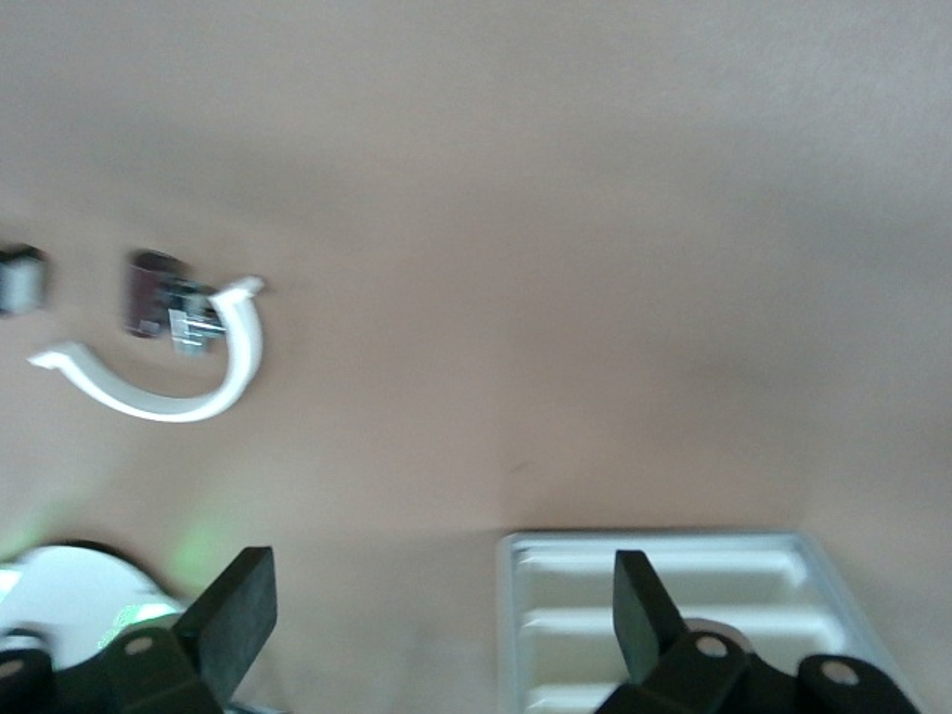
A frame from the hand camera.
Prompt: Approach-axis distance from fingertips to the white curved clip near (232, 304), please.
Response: 0.261 m

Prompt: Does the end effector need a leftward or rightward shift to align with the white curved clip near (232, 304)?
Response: left

